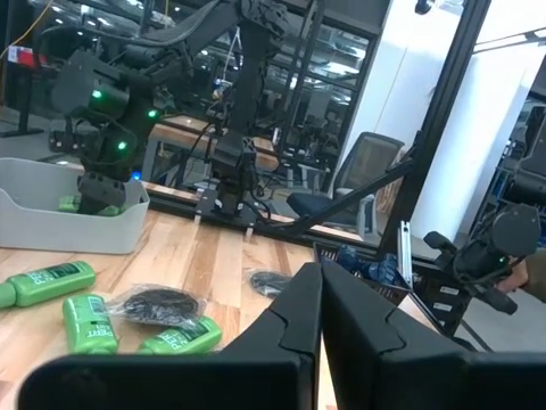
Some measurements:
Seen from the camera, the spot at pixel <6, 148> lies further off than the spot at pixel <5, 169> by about 2734 mm.
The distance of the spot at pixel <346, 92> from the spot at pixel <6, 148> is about 3190 mm.
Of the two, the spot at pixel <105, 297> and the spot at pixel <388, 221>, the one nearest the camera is the spot at pixel <105, 297>.
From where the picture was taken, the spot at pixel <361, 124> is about 3743 mm away.
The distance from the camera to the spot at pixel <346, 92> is 3797 mm.
